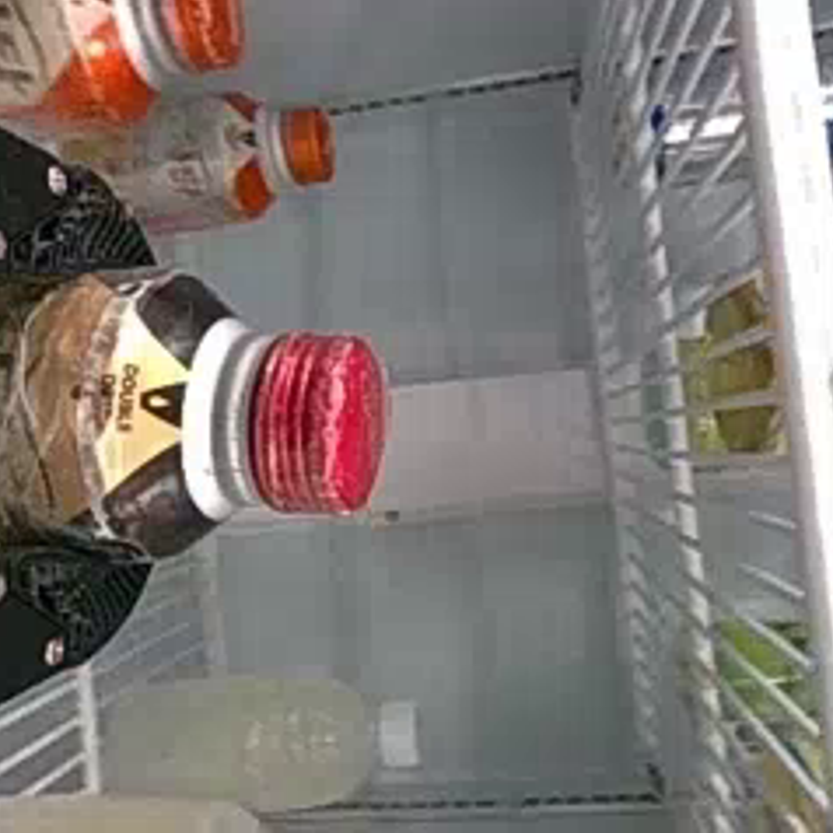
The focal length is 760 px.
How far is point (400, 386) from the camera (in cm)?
52.4
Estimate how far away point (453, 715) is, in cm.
51.7
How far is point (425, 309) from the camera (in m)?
0.530
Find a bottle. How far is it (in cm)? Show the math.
Location: (12, 411)
Endpoints: (73, 281), (73, 537)
Size in pixels = 537 - 281 = 256 px
Actual size ~ 5.1 cm
Depth = focal length * actual size / size in pixels = 760 * 5.1 / 256 = 15.1 cm
